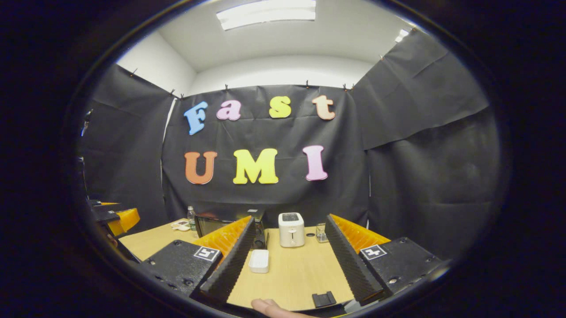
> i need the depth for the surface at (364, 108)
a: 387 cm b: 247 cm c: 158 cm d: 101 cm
d
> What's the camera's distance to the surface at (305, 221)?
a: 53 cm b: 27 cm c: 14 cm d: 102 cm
d
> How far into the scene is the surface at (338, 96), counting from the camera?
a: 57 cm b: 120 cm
b
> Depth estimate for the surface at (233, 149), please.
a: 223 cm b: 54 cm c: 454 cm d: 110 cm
d
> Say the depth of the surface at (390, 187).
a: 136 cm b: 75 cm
b
